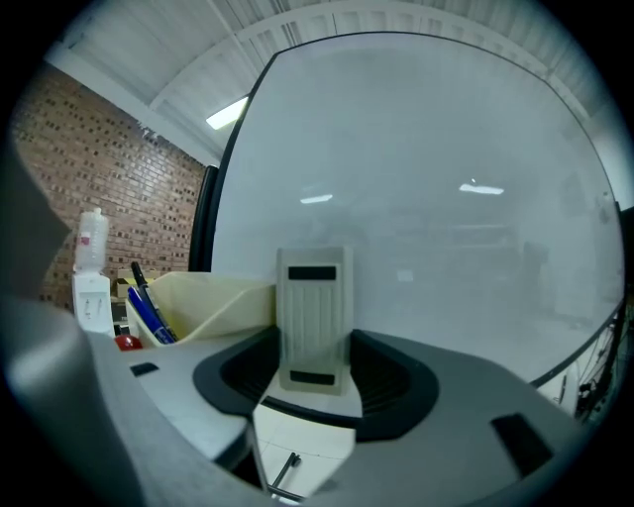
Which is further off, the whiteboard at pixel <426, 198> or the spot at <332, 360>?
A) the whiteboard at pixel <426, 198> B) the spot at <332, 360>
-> A
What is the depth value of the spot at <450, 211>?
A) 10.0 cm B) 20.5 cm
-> A
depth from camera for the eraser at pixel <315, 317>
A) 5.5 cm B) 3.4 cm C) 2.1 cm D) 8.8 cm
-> D
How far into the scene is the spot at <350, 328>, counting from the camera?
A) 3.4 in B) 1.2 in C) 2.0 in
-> A
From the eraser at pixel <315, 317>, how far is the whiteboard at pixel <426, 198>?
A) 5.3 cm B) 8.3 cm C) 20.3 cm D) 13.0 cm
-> D
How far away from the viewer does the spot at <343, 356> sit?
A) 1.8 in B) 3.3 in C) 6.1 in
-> B
